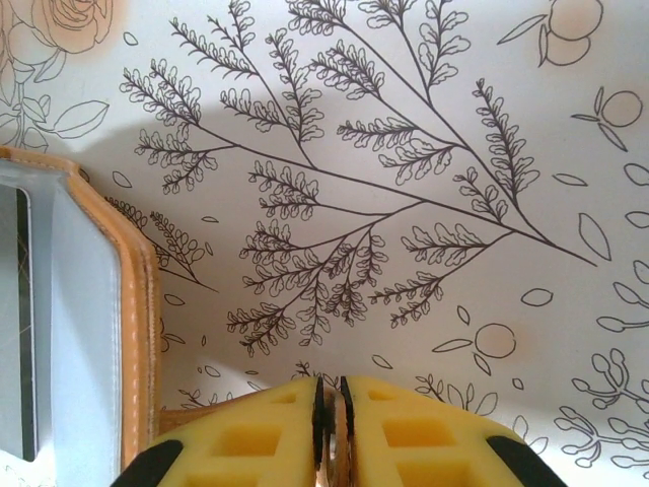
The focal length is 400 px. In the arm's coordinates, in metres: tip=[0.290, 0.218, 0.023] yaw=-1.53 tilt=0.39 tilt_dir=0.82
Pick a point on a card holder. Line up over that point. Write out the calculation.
Card holder: at (137, 335)
Where the gripper would land: (344, 371)
Gap right in the picture ~ -0.034 m
Gap up in the picture ~ 0.020 m
Picture right, in the arm's axes = (cos(yaw), sin(yaw)) = (cos(-1.53), sin(-1.53)) = (0.041, -0.999)
Picture up, in the arm's axes = (-sin(yaw), cos(yaw)) = (0.999, 0.041)
Move = gap right * picture right + gap up * picture up = -0.034 * (0.041, -0.999) + 0.020 * (0.999, 0.041) = (0.019, 0.035) m
Goal = tip + move = (0.290, 0.218) + (0.019, 0.035) = (0.309, 0.253) m
Distance to move = sqrt(0.019**2 + 0.035**2) = 0.040 m
Lined up before moving (within 0.02 m)? 0.040 >= 0.02, so no
